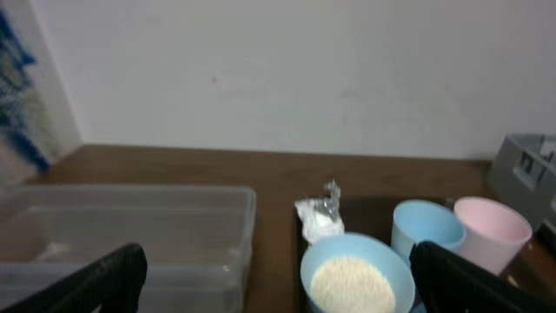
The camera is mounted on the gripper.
- how far r the fingers from the pink cup located at (499, 229)
A rough figure will do.
- 37 centimetres
